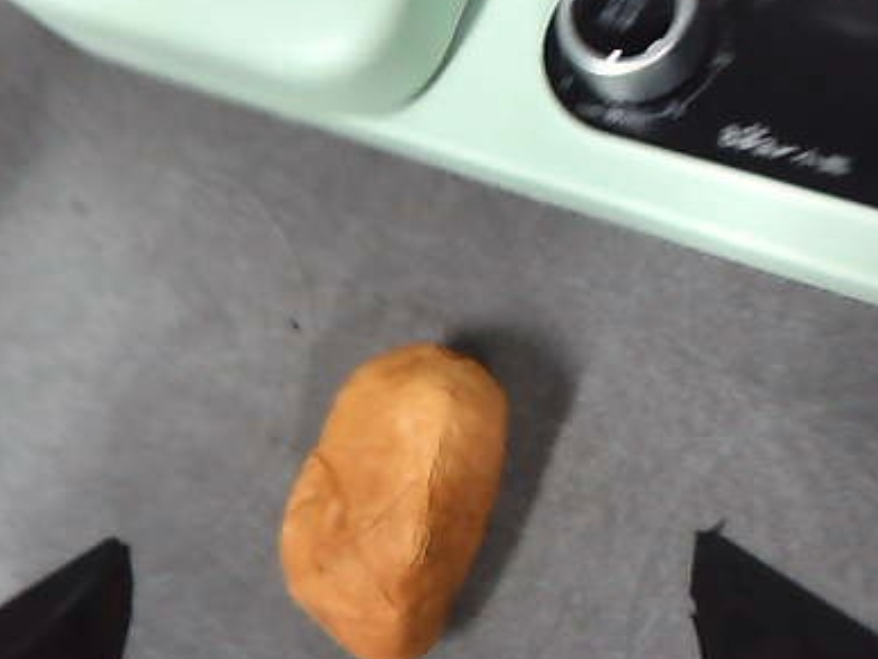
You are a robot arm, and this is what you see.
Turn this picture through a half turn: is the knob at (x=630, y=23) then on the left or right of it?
left
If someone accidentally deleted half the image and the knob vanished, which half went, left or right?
right
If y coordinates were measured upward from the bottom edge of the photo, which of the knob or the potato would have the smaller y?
the potato
